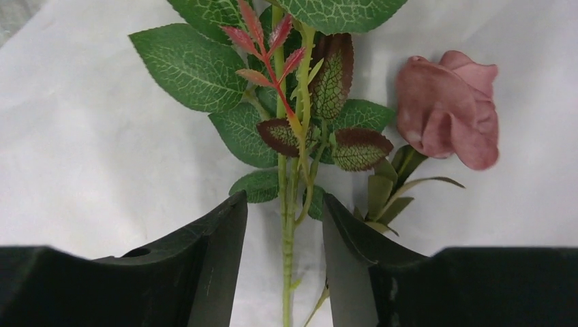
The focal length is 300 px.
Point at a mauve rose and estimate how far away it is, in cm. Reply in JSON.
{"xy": [446, 108], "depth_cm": 10.2}
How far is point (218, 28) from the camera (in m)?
0.10
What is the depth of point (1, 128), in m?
0.15
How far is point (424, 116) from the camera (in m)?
0.11
